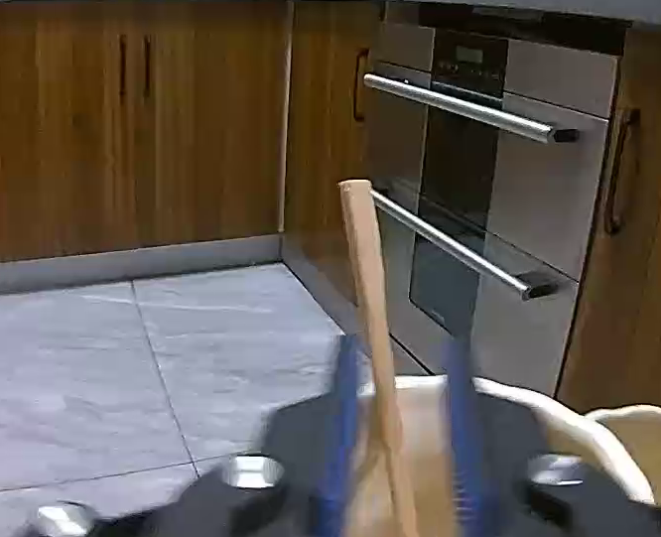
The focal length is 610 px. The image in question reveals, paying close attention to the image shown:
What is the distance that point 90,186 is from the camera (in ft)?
4.710

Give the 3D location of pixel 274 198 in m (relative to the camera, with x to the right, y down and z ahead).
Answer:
(-0.154, -0.191, 1.660)

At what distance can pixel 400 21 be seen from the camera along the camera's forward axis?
3.338ft

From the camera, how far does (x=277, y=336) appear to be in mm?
1402

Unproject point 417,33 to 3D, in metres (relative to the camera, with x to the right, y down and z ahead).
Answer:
(0.142, -0.396, 0.968)

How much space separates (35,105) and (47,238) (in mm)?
337

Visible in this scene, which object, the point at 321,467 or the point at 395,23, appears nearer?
the point at 321,467

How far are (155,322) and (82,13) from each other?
2.455ft

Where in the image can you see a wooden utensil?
(380, 352)

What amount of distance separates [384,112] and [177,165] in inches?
25.06

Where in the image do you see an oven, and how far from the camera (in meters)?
[483, 172], 0.867 meters

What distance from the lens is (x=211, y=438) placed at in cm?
107.2

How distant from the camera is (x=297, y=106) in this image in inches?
58.96

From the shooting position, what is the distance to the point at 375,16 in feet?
3.579

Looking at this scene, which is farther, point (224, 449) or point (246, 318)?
point (246, 318)

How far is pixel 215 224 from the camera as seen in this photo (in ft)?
5.323

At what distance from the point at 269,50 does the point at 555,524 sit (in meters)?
1.542

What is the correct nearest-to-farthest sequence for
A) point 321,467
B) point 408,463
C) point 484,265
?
point 321,467 < point 408,463 < point 484,265

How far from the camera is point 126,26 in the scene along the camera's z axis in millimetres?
1314
